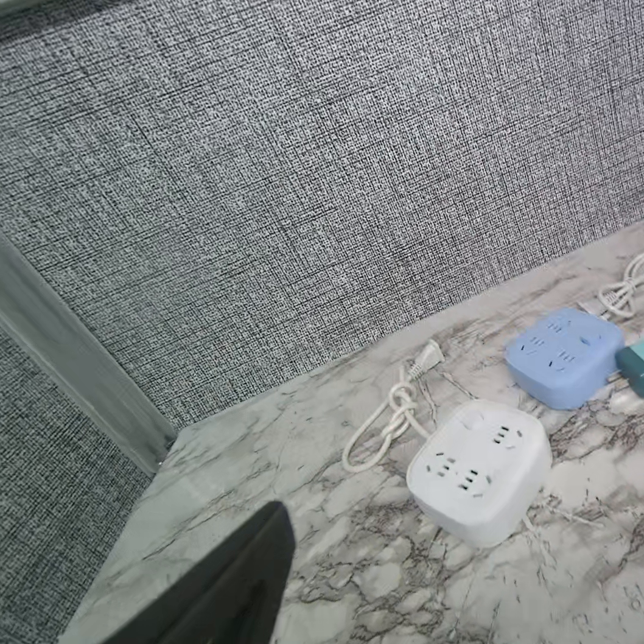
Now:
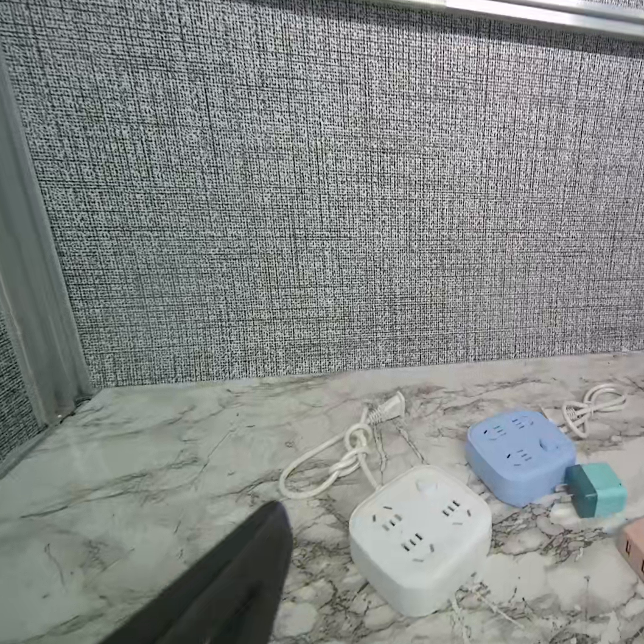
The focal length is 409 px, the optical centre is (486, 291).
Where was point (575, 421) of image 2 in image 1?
[617, 303]
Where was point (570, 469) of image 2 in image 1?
[618, 354]
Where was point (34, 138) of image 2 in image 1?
[13, 234]
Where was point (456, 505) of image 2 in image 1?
[506, 430]
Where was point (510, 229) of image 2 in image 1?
[493, 130]
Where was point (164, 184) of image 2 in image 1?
[143, 228]
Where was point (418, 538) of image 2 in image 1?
[474, 474]
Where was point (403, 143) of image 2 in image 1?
[346, 85]
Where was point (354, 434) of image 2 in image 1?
[396, 394]
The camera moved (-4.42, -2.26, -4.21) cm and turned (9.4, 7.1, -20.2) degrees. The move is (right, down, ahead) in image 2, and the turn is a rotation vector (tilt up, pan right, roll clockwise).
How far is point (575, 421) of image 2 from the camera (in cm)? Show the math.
In image 1: (617, 303)
Lens distortion: small, but non-square pixels can throw off triangulation
Depth by eye ~ 50.3 cm
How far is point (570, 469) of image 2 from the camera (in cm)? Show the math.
In image 1: (618, 354)
Lens distortion: small, but non-square pixels can throw off triangulation
Depth by eye ~ 40.4 cm
